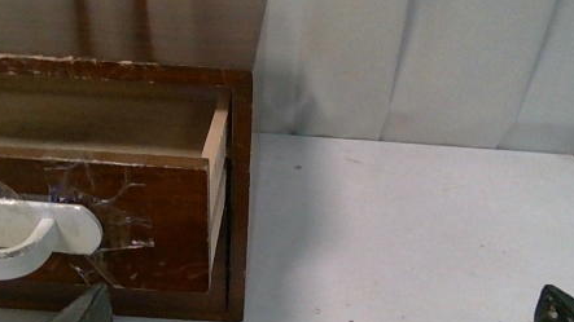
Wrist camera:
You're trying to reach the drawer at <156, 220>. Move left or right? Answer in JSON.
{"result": "left"}
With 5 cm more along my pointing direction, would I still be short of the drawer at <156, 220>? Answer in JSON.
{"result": true}
